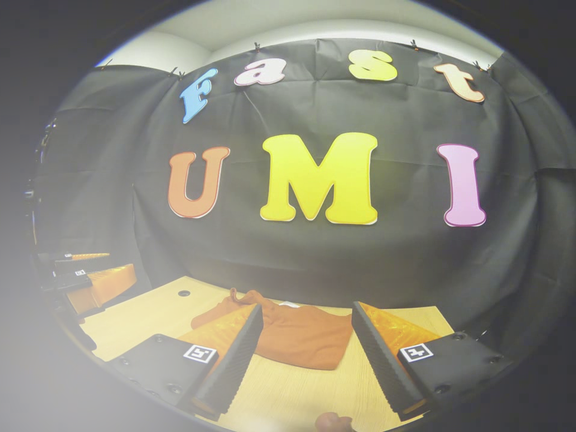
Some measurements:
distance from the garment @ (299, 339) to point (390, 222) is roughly 430 millimeters
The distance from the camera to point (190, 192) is 657 millimeters.
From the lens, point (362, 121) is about 527 millimeters away.
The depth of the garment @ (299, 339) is 376 millimeters.
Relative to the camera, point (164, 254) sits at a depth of 812 millimeters.
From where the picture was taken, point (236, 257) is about 626 millimeters away.
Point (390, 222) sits 487 millimeters from the camera.
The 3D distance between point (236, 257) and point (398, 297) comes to 565 millimeters.
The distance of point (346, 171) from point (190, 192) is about 554 millimeters.
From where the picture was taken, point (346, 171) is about 525 millimeters away.
